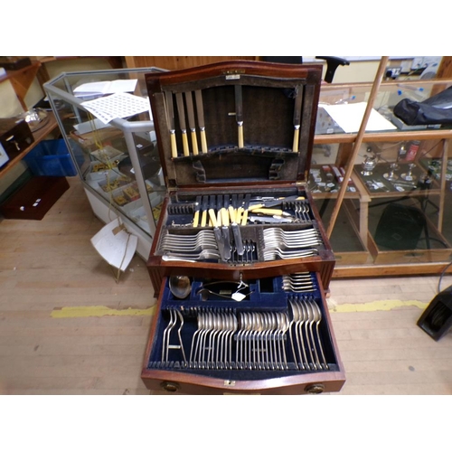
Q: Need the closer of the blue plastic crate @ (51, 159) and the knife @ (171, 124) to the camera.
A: The knife.
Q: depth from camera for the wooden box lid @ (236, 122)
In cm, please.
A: 124.0 centimeters.
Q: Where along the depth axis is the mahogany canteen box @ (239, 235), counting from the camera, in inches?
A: 46.1 inches.
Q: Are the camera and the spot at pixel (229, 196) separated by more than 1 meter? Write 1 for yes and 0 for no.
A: 1
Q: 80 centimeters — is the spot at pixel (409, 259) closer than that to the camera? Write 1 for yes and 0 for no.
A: 0
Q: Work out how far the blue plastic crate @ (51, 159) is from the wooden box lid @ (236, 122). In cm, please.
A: 178.8 centimeters.
